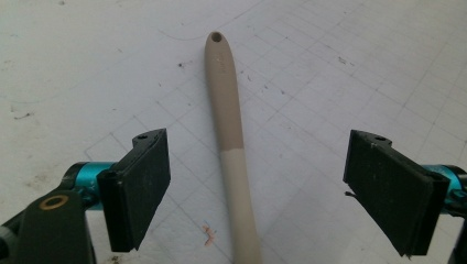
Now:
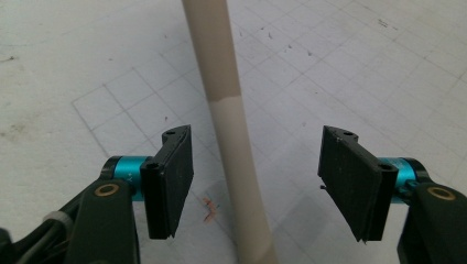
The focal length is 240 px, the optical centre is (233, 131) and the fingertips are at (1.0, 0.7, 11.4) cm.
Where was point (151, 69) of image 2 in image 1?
[150, 116]
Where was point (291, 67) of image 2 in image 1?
[268, 106]
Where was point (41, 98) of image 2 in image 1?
[58, 149]
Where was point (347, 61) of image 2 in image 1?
[314, 96]
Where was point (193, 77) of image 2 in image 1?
[186, 121]
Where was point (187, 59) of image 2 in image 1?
[180, 105]
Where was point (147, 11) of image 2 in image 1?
[141, 62]
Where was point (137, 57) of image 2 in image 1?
[136, 106]
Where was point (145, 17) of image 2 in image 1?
[141, 67]
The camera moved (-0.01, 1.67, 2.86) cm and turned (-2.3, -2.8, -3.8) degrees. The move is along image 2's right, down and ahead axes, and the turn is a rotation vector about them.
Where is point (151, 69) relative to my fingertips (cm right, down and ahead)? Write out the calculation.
Same point in image 1: (150, 116)
Lens distortion: small
Corrected for the turn = (150, 116) rotated by (2.3, 2.8, 3.8) degrees = (164, 102)
Disparity in y = 102 − 69 = 33 px
Pixels from centre = 102 − 131 = -29 px
Depth = (focal length × move down − pixels from centre × move ahead) ÷ disparity = (240 × 1.67 − (-29) × 2.86) ÷ 33 = (400.8 − (-82.94)) ÷ 33 = 483.74 ÷ 33 = 14.7 cm
Right of the camera = (x − centre x) × depth ÷ focal length = (151 − 233) × 14.7 ÷ 240 = -5.0 cm
Down from the camera = (y − centre y) × depth ÷ focal length = (69 − 131) × 14.7 ÷ 240 = -3.8 cm
From the fingertips = (right, down, depth) − fingertips = (-5.0, -3.8, 14.7) − (1.0, 0.7, 11.4) = (-6.0, -4.5, 3.3) cm
Between the fingers? no
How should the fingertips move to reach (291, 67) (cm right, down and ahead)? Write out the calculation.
Same point in image 1: (268, 106)
Lens distortion: small
Corrected for the turn = (268, 106) rotated by (2.3, 2.8, 3.8) degrees = (282, 99)
Disparity in y = 99 − 67 = 32 px
Pixels from centre = 99 − 131 = -32 px
Depth = (focal length × move down − pixels from centre × move ahead) ÷ disparity = (240 × 1.67 − (-32) × 2.86) ÷ 32 = (400.8 − (-91.52)) ÷ 32 = 492.32 ÷ 32 = 15.4 cm
Right of the camera = (x − centre x) × depth ÷ focal length = (291 − 233) × 15.4 ÷ 240 = 3.7 cm
Down from the camera = (y − centre y) × depth ÷ focal length = (67 − 131) × 15.4 ÷ 240 = -4.1 cm
From the fingertips = (right, down, depth) − fingertips = (3.7, -4.1, 15.4) − (1.0, 0.7, 11.4) = (2.7, -4.8, 4.0) cm
Between the fingers? no
